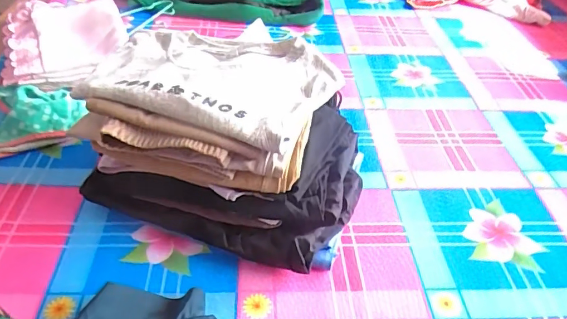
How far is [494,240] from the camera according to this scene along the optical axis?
2.186ft

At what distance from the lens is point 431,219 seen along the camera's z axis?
0.693m

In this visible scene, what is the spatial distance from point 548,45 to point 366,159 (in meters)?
0.720

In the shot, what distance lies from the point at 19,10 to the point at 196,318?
892 mm

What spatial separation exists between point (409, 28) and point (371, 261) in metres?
0.795

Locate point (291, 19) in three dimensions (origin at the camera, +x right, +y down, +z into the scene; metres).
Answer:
(0.020, -0.376, 1.178)

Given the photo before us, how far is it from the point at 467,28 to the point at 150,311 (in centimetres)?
108.1

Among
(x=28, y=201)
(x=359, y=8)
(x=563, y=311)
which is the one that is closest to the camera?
(x=563, y=311)

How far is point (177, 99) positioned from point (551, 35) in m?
1.112

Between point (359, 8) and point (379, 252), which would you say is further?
point (359, 8)

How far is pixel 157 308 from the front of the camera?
1.801ft

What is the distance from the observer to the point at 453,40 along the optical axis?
1162 millimetres

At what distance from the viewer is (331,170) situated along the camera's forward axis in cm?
64.8

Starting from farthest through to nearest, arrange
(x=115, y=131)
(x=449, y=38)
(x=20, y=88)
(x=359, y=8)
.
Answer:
(x=359, y=8), (x=449, y=38), (x=20, y=88), (x=115, y=131)

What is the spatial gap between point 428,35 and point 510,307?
795 mm

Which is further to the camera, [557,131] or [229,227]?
[557,131]

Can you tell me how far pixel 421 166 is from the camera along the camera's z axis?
0.793 metres

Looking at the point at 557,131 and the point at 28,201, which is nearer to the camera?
the point at 28,201

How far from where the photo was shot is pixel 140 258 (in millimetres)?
612

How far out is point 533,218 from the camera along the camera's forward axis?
0.700 metres

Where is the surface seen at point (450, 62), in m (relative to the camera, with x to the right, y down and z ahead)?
(0.416, -0.241, 1.085)

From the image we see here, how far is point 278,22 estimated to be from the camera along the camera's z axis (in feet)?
3.846

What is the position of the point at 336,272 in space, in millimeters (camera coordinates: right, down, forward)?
(74, 157, 607)
